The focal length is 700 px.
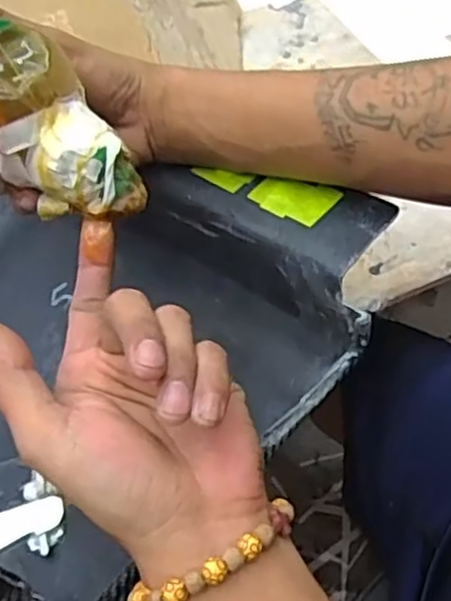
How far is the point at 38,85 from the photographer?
0.325 m

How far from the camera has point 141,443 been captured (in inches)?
11.33

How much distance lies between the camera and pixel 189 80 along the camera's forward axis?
16.14 inches

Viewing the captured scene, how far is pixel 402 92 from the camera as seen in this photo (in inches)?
14.18

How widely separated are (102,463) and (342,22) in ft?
1.933

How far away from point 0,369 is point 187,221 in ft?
0.594

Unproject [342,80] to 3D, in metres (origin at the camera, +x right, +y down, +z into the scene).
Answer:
(0.064, -0.118, 0.375)

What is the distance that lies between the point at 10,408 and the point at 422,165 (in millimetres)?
235

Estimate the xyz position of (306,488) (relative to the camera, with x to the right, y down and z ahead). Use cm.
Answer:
(11.9, 27.2, 101.2)

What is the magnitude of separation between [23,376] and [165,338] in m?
0.062

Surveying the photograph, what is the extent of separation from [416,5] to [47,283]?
1.591ft

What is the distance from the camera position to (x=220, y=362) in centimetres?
29.1

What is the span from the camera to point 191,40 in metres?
0.723

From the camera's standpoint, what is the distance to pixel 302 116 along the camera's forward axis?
383mm

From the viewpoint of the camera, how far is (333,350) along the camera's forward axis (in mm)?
422

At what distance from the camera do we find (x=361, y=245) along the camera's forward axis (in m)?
0.390

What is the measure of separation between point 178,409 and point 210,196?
0.188 m

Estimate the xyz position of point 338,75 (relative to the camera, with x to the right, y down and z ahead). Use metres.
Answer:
(0.062, -0.123, 0.378)
